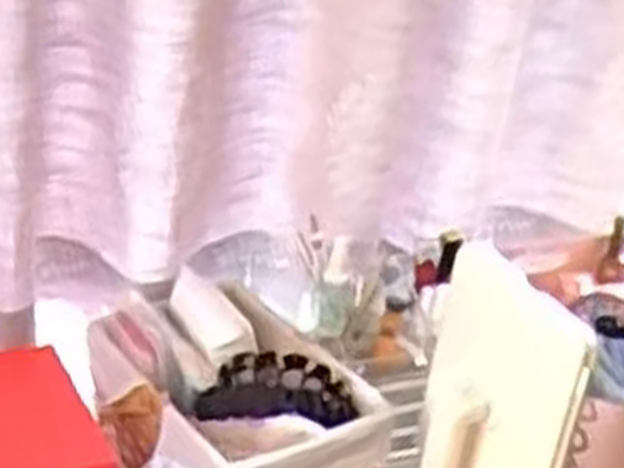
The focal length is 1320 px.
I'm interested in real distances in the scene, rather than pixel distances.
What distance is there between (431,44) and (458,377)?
0.335 metres

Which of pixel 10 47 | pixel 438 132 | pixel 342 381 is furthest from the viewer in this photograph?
pixel 438 132

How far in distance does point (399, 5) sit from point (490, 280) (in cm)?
27.8

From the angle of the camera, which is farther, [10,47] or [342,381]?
[342,381]

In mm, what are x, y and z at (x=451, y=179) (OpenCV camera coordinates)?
(155, -60, 1523)

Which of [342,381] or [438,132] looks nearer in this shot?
[342,381]

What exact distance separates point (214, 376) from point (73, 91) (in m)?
0.326

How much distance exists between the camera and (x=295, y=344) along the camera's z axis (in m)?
1.364

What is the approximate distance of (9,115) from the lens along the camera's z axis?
116.5cm

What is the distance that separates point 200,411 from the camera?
50.63 inches

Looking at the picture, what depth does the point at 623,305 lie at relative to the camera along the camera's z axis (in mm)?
1468

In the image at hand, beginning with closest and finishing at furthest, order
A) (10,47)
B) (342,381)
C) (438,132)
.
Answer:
(10,47) → (342,381) → (438,132)

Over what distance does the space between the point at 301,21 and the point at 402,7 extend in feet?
0.360

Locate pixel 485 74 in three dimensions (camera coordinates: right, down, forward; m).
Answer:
(0.181, -0.166, 1.447)

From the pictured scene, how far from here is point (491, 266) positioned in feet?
4.293

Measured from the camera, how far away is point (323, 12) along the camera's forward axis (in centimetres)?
134.4

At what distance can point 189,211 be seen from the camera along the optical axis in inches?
59.28

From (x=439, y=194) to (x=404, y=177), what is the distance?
0.221ft

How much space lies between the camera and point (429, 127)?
4.732 feet

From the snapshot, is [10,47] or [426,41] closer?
[10,47]

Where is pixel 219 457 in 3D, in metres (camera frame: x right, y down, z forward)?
(-0.088, 0.215, 1.263)

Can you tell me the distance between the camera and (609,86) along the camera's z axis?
5.308 ft

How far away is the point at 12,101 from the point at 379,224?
1.628 ft
